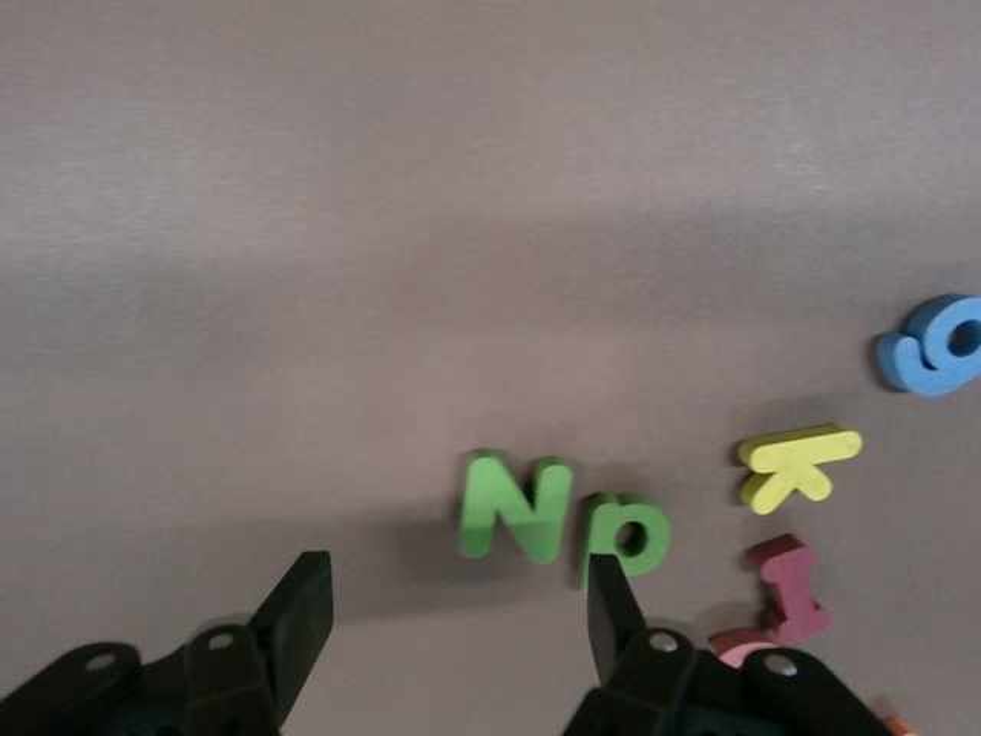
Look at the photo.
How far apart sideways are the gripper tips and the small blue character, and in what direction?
Close to 135 millimetres to the right.
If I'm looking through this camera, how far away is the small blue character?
That's 170 millimetres.
